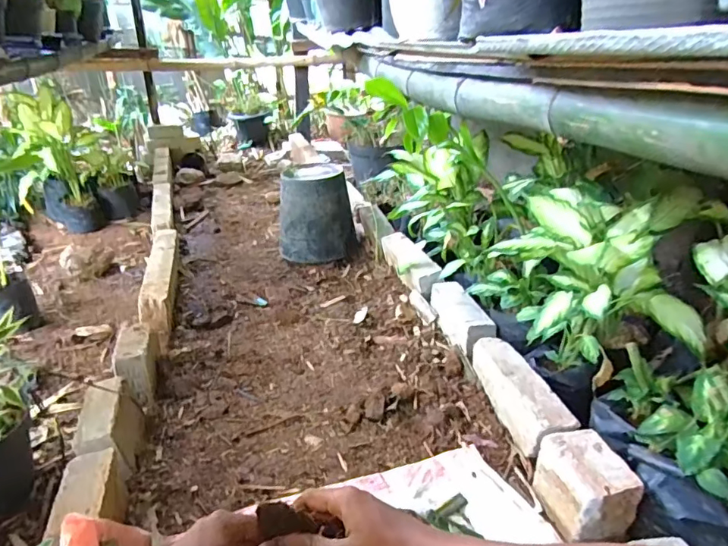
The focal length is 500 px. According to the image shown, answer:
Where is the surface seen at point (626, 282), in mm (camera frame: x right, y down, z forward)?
(568, 21, 1131)

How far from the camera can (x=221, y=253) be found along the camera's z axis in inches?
80.14

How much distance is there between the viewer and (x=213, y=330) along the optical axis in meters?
1.494

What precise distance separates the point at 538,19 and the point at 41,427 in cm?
129.0

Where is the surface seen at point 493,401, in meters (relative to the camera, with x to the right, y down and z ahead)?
(0.291, 0.292, 1.158)

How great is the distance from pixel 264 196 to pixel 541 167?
166.4cm

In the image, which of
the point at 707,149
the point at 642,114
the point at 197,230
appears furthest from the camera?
the point at 197,230

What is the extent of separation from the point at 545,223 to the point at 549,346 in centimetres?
34.4

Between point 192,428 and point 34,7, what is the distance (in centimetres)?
124.1

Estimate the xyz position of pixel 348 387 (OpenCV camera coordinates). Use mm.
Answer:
(-42, 290, 1271)

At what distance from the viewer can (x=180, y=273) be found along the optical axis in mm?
1847

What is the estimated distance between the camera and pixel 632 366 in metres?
0.981

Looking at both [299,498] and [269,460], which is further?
[269,460]

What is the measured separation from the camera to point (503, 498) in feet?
3.044

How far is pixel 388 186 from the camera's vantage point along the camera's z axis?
8.267 ft

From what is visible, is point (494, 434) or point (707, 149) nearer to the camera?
point (707, 149)

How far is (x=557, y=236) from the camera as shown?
1057mm

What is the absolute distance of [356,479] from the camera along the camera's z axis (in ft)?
3.295

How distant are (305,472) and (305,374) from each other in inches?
13.20

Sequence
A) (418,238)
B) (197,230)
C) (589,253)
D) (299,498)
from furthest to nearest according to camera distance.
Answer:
(197,230)
(418,238)
(589,253)
(299,498)

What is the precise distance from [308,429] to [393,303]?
585mm

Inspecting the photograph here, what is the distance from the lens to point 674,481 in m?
0.830

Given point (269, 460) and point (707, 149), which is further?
point (269, 460)
